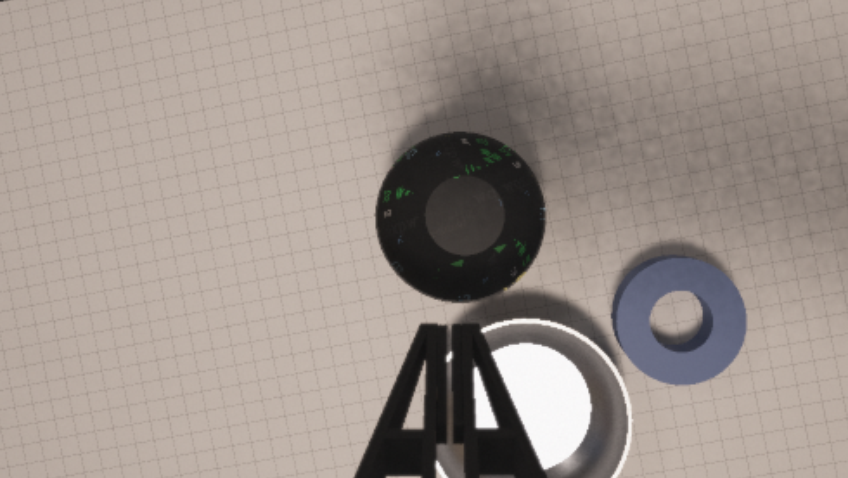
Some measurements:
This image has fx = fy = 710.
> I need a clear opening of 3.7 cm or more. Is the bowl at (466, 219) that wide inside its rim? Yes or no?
yes
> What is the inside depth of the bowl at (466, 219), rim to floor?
4.2 cm
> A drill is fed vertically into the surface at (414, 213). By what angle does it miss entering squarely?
50°
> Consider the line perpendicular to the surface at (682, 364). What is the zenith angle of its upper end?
0°
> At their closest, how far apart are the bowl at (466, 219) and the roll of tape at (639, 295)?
5.3 cm
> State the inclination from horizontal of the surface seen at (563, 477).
38°
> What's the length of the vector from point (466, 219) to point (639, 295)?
10.0 cm
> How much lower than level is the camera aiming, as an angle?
83°
